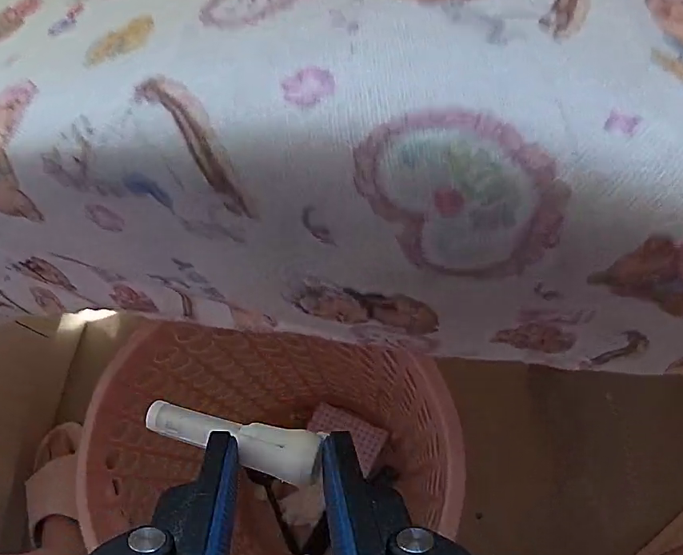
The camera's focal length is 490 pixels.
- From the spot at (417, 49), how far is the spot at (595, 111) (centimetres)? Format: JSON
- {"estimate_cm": 3.2}
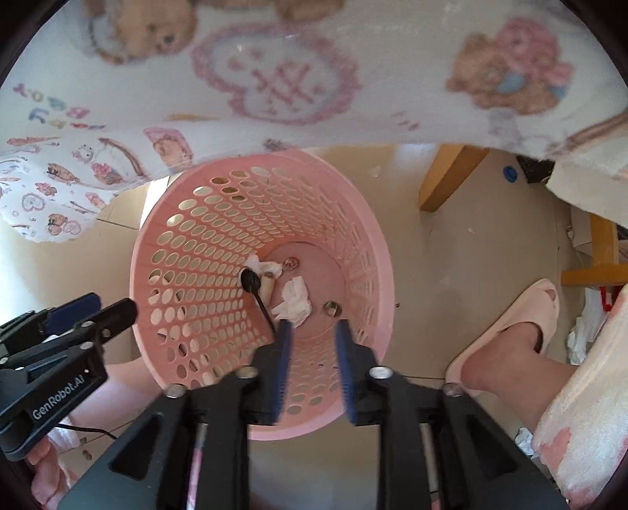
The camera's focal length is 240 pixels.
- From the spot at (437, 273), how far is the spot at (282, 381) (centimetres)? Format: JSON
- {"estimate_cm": 32.6}
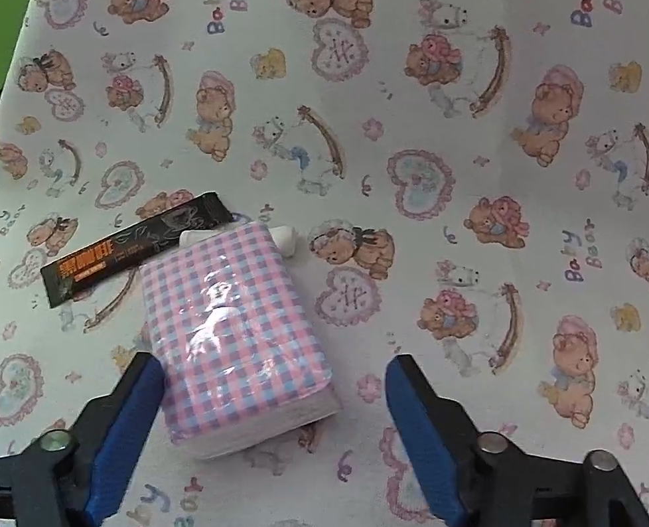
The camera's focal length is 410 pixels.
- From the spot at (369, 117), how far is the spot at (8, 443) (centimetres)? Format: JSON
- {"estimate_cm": 21.3}
